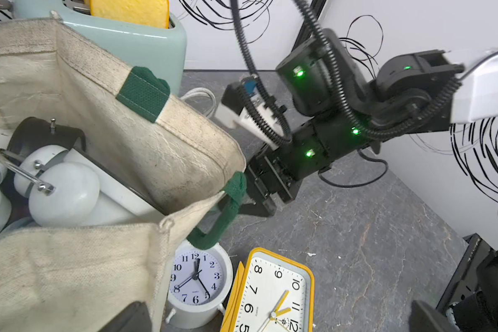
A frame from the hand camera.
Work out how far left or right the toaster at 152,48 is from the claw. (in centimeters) left 19.8 cm
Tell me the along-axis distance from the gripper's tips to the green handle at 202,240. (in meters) 0.147 m
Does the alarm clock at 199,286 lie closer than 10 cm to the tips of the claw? nope
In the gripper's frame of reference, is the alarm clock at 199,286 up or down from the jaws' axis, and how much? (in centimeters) down 19.1 cm
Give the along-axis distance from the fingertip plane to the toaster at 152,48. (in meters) 0.398 m
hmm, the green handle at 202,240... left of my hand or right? left
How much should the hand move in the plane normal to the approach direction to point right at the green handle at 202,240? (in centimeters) left 7.5 cm, down 11.0 cm
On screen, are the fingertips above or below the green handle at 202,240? below
